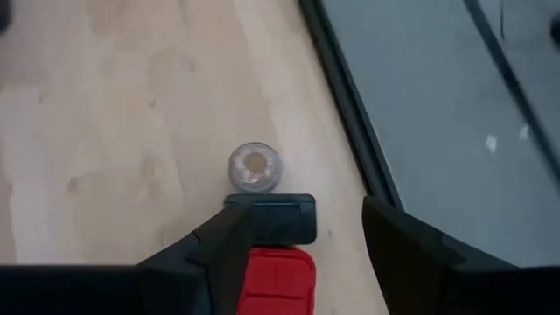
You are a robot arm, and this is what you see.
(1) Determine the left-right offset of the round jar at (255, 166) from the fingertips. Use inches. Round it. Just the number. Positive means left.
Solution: 1
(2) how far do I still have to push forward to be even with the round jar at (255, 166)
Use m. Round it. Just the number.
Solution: 0.09
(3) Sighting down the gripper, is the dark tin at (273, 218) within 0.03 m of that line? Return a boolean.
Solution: false
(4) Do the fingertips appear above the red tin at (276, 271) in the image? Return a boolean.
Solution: true
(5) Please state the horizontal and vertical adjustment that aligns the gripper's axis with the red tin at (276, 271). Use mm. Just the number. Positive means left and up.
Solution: [14, -66]
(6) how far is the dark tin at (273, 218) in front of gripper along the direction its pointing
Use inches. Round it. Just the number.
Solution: 2
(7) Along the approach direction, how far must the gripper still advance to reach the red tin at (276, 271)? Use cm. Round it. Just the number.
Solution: 4
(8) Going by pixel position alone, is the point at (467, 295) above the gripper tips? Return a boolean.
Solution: false
